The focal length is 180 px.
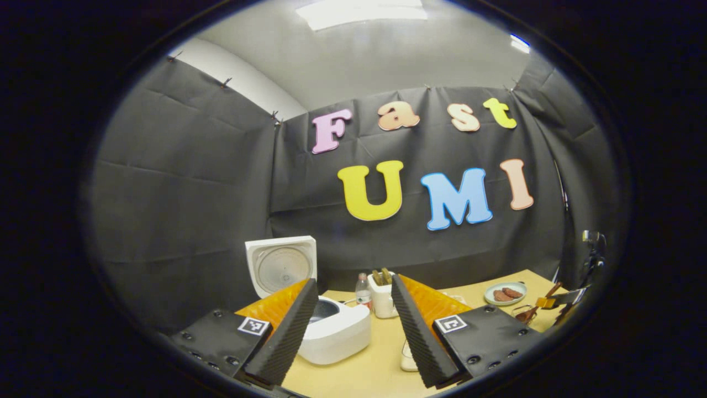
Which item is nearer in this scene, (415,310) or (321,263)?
(415,310)

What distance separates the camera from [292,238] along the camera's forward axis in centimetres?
60.1

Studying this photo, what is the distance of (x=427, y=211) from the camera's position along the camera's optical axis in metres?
0.871

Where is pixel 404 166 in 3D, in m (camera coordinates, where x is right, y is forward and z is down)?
(0.283, 0.939, -0.220)

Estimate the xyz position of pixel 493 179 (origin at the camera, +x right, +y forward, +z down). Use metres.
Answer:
(0.792, 0.764, -0.138)

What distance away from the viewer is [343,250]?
970mm

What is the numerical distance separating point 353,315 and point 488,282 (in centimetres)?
81.7

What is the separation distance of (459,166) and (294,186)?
3.404 feet

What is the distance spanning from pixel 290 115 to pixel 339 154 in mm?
1971

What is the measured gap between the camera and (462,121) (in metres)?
0.856

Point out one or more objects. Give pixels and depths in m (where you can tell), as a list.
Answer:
- white rice cooker (337,331): 0.303 m
- spoon (530,312)

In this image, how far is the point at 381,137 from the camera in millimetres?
1005

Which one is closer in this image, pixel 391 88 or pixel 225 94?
pixel 225 94

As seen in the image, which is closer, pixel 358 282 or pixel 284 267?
pixel 284 267

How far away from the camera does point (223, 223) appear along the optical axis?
78.6cm

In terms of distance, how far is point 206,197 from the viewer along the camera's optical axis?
2.277 feet

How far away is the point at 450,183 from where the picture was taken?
2.786ft

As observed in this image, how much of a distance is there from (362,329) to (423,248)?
1.986 ft
